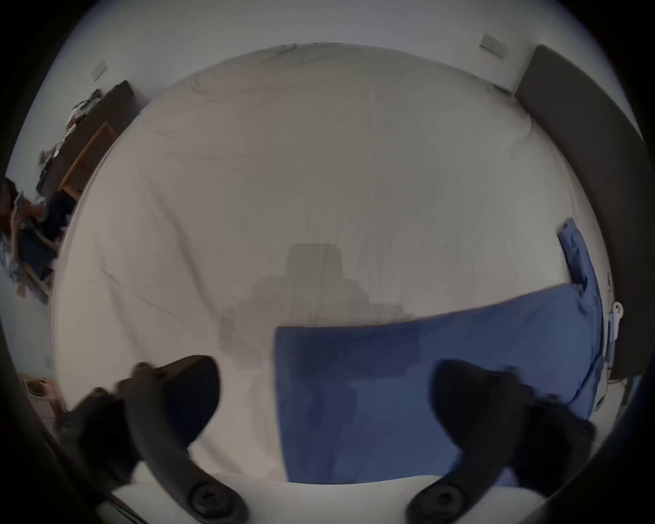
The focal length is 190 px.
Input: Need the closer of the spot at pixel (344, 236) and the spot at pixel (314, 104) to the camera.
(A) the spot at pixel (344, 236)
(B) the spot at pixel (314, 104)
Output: A
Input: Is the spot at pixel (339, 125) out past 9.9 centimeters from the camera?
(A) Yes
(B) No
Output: A
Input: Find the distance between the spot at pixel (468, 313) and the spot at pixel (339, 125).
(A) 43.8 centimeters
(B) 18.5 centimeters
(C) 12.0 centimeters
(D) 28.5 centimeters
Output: D
